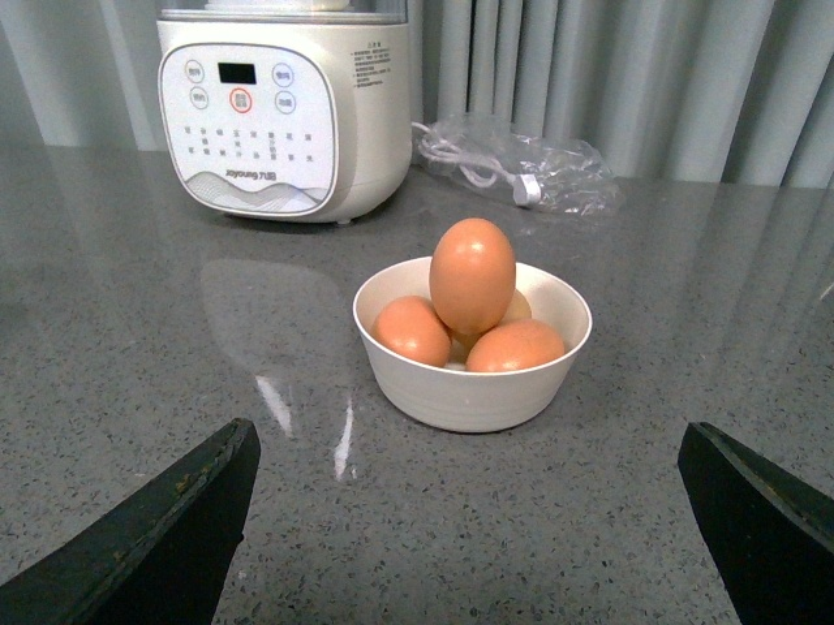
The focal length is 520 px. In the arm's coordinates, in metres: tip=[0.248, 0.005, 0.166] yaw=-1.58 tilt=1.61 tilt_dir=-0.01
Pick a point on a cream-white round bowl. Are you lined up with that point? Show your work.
Cream-white round bowl: at (452, 400)
Going straight down, the gripper lands: below the image
Offset right in the image ≈ 0.005 m
Offset up in the image ≈ 0.111 m
Image right, in the arm's axes = (cos(yaw), sin(yaw)) = (cos(-1.58), sin(-1.58)) = (-0.009, -1.000)
Image up, in the arm's axes = (-sin(yaw), cos(yaw)) = (1.000, -0.009)
Move = offset right · image right + offset up · image up = 0.005 · (-0.009, -1.000) + 0.111 · (1.000, -0.009) = (0.111, -0.006) m
Goal = tip + move = (0.248, 0.005) + (0.111, -0.006) = (0.359, -0.001) m
Distance to move = √(0.111² + (-0.006)²) = 0.111 m
Lined up (within 0.02 m)? 0.111 ≥ 0.02, so no
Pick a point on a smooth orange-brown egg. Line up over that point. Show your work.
Smooth orange-brown egg: at (523, 344)
Going straight down, the gripper lands: below the image
Offset right in the image ≈ 0.039 m
Offset up in the image ≈ 0.131 m
Image right, in the arm's axes = (cos(yaw), sin(yaw)) = (cos(-1.58), sin(-1.58)) = (-0.009, -1.000)
Image up, in the arm's axes = (-sin(yaw), cos(yaw)) = (1.000, -0.009)
Move = offset right · image right + offset up · image up = 0.039 · (-0.009, -1.000) + 0.131 · (1.000, -0.009) = (0.131, -0.040) m
Goal = tip + move = (0.248, 0.005) + (0.131, -0.040) = (0.379, -0.035) m
Distance to move = √(0.131² + (-0.040)²) = 0.137 m
Lined up before the move (within 0.02 m)? 0.137 ≥ 0.02, so no
